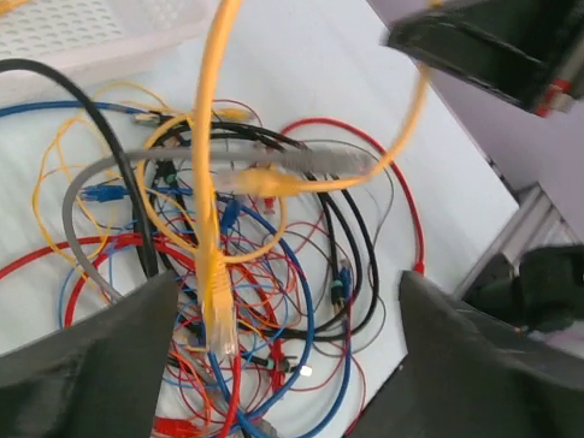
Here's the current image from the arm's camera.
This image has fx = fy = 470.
Prompt: What's the camera depth reading for the surface at (449, 105)?
A: 49.3 cm B: 82.3 cm
Response: B

Prompt: Which one is closer up, the surface at (370, 371) or the surface at (447, 228)?
A: the surface at (370, 371) B: the surface at (447, 228)
Response: A

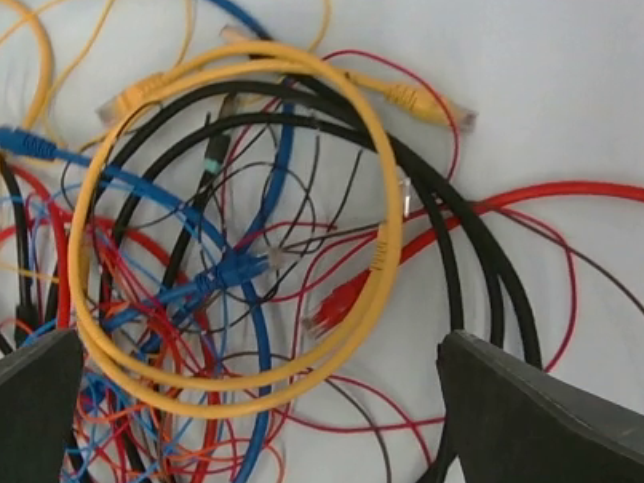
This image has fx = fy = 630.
Prompt: What's the camera depth reading for the surface at (366, 125)?
A: 28.4 cm B: 17.9 cm
Response: A

Prompt: Which one is closer up, the surface at (42, 199) or the surface at (337, 106)?
A: the surface at (42, 199) B: the surface at (337, 106)
Response: B

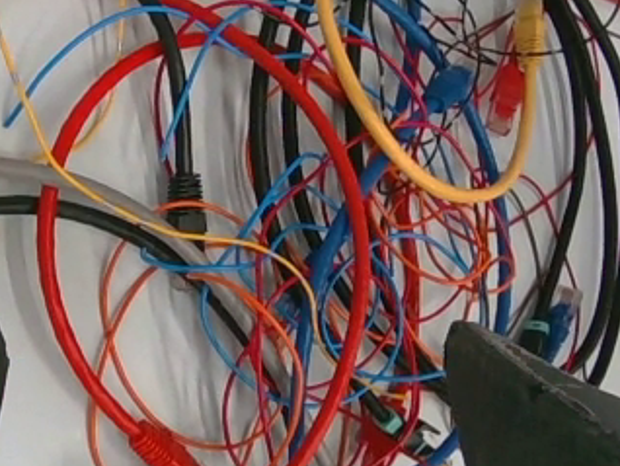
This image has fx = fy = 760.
Prompt: What's the camera depth reading for the surface at (576, 416)?
A: 2.7 cm B: 5.2 cm C: 10.0 cm
Response: C

Prompt: Which one is closer up, the surface at (90, 106) or the surface at (537, 143)?
A: the surface at (90, 106) B: the surface at (537, 143)
Response: A

